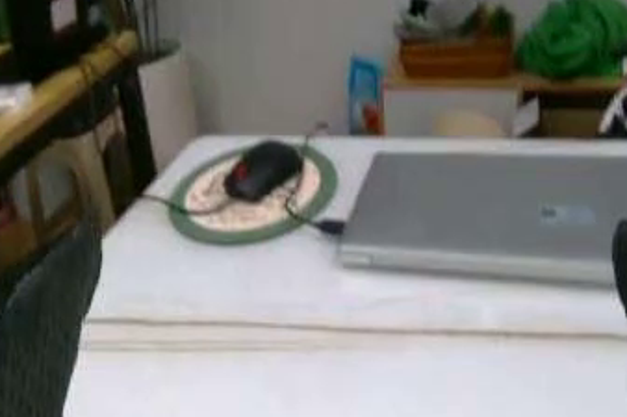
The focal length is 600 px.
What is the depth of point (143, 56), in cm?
242.0
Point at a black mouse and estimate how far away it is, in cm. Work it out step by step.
Location: (268, 164)
Edges: (227, 194), (294, 147)
Size in pixels = sqrt((294 - 227)**2 + (194 - 147)**2) = 82 px
Physical size ~ 10.4 cm
Depth = focal length * physical size / size in pixels = 600 * 10.4 / 82 = 76.1 cm
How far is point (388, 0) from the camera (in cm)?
243.4
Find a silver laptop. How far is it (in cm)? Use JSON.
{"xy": [440, 214], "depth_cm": 64.2}
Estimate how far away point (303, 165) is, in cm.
80.2
